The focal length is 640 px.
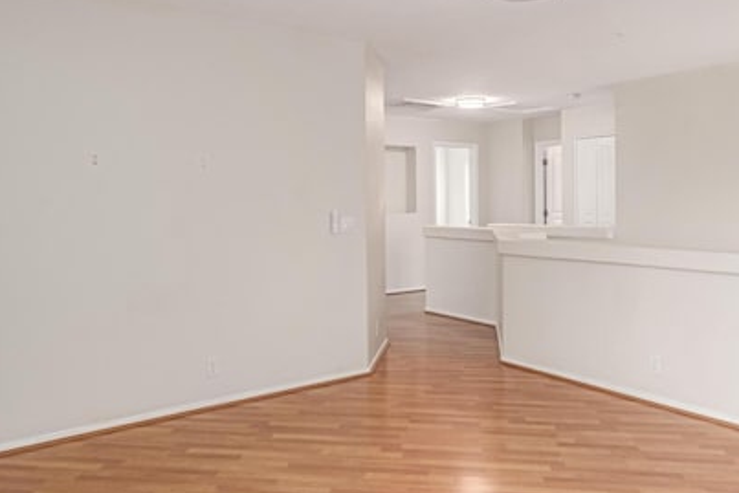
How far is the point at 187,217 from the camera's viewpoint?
398cm

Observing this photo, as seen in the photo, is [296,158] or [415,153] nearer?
[296,158]

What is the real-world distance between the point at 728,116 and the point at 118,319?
5152 mm

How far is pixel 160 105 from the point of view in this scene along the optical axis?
12.6ft

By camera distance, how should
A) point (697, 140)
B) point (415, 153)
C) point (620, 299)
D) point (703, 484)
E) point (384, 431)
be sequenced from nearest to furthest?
point (703, 484) → point (384, 431) → point (620, 299) → point (697, 140) → point (415, 153)

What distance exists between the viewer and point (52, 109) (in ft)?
11.4

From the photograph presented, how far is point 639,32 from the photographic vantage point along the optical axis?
173 inches

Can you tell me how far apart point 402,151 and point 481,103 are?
72.4 inches

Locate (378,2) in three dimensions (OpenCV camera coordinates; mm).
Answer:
(55, -1444, 3682)

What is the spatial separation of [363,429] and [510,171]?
6.54 m

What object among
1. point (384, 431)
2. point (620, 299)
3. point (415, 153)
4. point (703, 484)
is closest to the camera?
point (703, 484)

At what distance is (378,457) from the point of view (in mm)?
3359

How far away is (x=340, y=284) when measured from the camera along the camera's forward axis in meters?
4.73

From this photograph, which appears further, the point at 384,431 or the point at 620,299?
the point at 620,299

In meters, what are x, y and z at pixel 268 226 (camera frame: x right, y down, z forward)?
(-0.68, -0.14, 4.34)

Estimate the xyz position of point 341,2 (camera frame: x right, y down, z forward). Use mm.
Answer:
(-162, -1442, 3681)

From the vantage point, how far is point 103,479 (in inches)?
123

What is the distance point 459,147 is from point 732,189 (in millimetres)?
4641

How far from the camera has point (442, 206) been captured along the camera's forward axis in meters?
9.89

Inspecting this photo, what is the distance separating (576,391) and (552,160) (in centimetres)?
556

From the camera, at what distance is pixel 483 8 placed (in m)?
3.80

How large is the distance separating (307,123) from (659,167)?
11.9 feet

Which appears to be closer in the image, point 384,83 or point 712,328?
point 712,328
